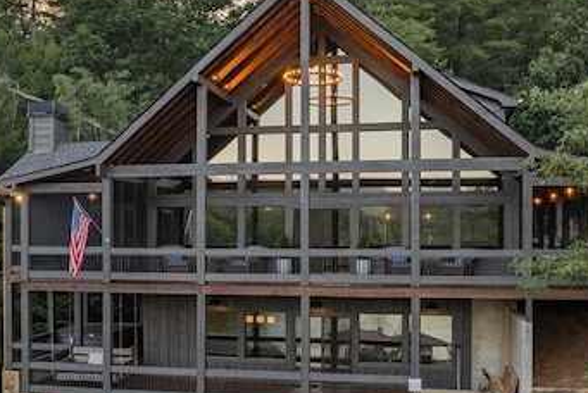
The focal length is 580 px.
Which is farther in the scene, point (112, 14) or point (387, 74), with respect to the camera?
point (112, 14)

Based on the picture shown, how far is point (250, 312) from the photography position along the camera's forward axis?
1501cm

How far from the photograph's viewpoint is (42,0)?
40.5 m

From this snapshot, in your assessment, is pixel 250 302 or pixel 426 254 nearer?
pixel 426 254

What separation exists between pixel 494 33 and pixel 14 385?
25.7m

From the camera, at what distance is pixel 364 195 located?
14.6 meters

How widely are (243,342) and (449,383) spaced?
5.32 meters

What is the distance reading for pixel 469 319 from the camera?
580 inches

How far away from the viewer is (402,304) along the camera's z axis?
14.5m

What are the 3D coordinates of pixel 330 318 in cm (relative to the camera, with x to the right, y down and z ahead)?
(93, 314, 1481)

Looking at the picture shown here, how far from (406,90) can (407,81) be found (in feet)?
0.69

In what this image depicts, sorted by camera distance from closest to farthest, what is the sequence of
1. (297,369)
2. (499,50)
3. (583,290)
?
(583,290) → (297,369) → (499,50)

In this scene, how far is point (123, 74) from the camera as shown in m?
26.3

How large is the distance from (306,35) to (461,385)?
9285 mm

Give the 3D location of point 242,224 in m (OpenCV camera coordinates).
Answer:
(-1.33, 0.75, 14.91)

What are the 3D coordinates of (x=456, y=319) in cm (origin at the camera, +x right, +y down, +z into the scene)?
(413, 316, 1476)

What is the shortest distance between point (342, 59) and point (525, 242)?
596 cm

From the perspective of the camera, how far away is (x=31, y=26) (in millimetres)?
39591

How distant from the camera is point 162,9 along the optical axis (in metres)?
30.0

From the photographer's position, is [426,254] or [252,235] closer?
[426,254]

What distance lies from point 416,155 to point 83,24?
2322 centimetres

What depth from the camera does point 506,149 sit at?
44.0ft

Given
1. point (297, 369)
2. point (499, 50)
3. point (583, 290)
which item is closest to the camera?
point (583, 290)
